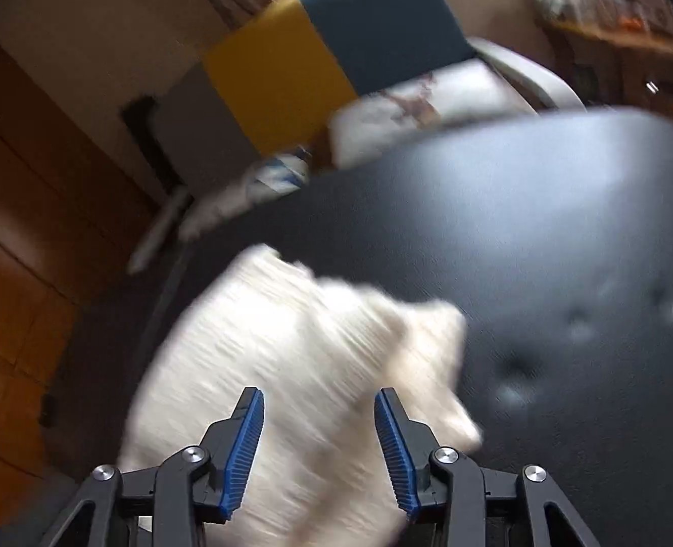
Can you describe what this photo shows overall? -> A gripper with two blue-padded fingers is held over a crumpled cream cloth on a black padded surface. Behind it is a seat with grey, yellow and blue sections and some patterned cushions. The view is tilted and somewhat blurry, with a brown floor at the left.
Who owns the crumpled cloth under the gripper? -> I can't tell from the photo who owns the cloth.
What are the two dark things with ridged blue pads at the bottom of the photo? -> They are the fingers of the gripper.
Point 288,148 or point 403,139: which one is farther away from the camera? -> The more distant is point 288,148.
At what distance from the camera does the deer-print pillow at pixel 429,105 appear? -> Estimated at 610 millimetres.
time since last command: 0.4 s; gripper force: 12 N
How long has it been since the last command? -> It has been 0.4 s since the last command.
